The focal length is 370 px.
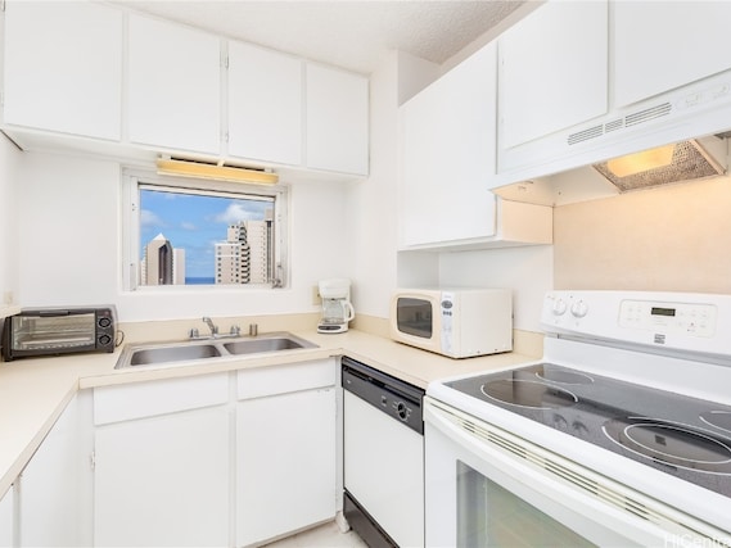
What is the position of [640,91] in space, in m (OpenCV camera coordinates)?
(0.71, -0.47, 0.98)

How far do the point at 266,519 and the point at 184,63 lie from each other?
7.11 feet

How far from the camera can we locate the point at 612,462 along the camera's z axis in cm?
73

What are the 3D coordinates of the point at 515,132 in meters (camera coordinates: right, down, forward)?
(0.53, -0.50, 1.34)

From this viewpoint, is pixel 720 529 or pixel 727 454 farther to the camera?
pixel 727 454

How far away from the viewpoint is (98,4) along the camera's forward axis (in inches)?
63.1

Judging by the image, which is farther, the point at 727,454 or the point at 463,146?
the point at 463,146

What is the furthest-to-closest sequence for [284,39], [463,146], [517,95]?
[284,39]
[463,146]
[517,95]

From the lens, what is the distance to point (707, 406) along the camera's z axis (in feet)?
3.41

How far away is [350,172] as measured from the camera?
2.25 meters

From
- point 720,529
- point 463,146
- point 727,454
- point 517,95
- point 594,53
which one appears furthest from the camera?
point 463,146

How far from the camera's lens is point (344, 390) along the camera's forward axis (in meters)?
1.84

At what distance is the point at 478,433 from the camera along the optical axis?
3.30 feet

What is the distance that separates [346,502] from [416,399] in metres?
0.88

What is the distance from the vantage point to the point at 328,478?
6.01 ft

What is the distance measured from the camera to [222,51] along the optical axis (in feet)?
6.13

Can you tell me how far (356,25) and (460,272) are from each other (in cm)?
137

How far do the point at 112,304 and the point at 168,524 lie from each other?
1.08 m

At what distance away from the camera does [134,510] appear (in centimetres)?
144

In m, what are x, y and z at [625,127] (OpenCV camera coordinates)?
(0.69, -0.39, 1.02)

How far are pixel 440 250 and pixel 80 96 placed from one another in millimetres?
1824

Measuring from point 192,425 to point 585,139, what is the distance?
5.78 feet

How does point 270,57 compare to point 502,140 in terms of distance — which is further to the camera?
point 270,57
